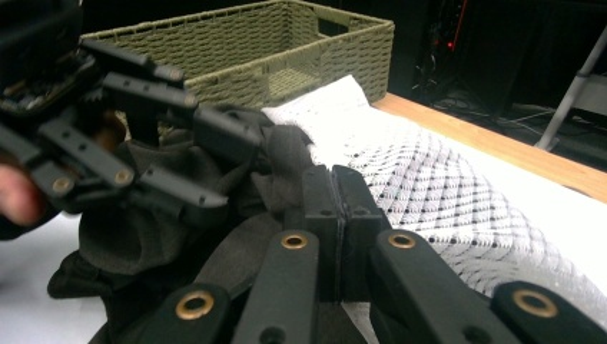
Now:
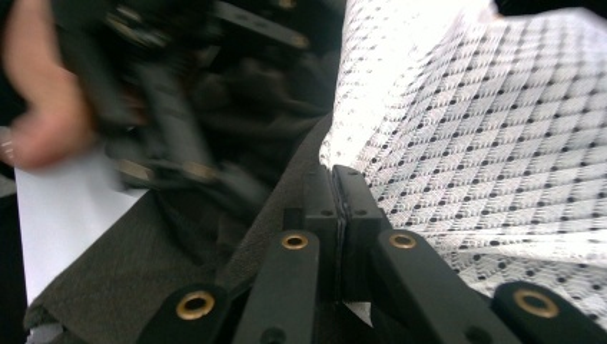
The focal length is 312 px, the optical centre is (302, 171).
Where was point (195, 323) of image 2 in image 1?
on the gripper
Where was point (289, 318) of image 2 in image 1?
on the gripper
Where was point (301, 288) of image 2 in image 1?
on the gripper
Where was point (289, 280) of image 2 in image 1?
on the gripper
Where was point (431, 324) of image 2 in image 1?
on the gripper
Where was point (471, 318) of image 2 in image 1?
on the gripper
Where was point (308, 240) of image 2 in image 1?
on the gripper
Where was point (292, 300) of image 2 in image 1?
on the gripper
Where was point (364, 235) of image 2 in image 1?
on the gripper
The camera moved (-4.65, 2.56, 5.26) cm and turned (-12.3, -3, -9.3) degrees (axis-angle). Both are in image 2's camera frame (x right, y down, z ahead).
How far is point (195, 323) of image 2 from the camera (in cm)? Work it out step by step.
Same point in image 1: it moves with the camera, so can't triangulate
Depth by eye: about 5.1 cm
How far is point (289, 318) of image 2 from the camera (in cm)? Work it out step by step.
Same point in image 1: it moves with the camera, so can't triangulate
Depth by eye: about 5.0 cm
